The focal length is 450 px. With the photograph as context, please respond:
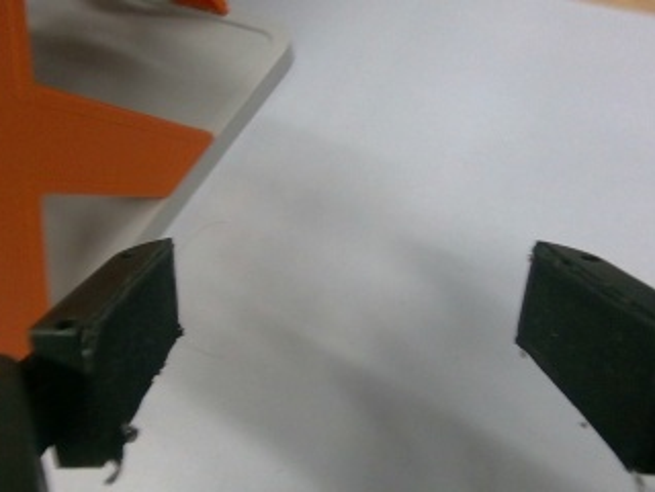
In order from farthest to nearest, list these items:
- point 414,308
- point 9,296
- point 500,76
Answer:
point 500,76 > point 414,308 > point 9,296

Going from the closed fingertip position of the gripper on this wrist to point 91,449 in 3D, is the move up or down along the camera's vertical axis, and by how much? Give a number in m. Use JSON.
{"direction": "down", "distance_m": 0.025}

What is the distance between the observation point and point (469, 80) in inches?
8.99

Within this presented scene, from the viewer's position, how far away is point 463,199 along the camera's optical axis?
19.4 cm

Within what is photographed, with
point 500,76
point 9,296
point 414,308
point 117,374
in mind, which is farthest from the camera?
point 500,76

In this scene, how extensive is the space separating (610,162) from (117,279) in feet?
0.68

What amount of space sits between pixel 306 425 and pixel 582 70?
21.5 centimetres

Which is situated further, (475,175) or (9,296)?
(475,175)

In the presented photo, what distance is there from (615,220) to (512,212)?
0.04 m

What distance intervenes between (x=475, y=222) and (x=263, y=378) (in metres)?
0.11

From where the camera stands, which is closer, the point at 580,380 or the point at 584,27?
the point at 580,380

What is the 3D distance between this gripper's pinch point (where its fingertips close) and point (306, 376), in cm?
6.3

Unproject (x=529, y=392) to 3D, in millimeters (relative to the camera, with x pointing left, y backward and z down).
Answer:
(-69, -155, 50)

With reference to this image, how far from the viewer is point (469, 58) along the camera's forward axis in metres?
0.24

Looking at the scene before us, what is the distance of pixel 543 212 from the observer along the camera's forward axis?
19.0 cm

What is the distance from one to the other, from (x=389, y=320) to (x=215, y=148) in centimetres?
11.1

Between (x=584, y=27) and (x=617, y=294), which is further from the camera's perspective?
(x=584, y=27)

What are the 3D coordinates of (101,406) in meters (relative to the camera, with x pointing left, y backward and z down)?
(0.035, -0.066, 0.025)

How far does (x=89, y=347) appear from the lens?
0.206 feet

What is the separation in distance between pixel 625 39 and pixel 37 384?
0.29 meters

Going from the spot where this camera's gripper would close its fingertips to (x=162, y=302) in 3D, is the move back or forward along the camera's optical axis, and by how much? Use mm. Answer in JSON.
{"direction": "back", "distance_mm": 23}

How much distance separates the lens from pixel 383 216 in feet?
0.63

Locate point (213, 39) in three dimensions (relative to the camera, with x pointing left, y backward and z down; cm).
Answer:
(6.2, -23.9, -11.2)

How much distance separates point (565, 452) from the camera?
14.6 centimetres

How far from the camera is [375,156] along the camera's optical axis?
0.681 ft

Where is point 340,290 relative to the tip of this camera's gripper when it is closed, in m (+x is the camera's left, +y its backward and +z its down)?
(-0.002, -0.063, 0.011)

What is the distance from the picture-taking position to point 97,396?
65mm
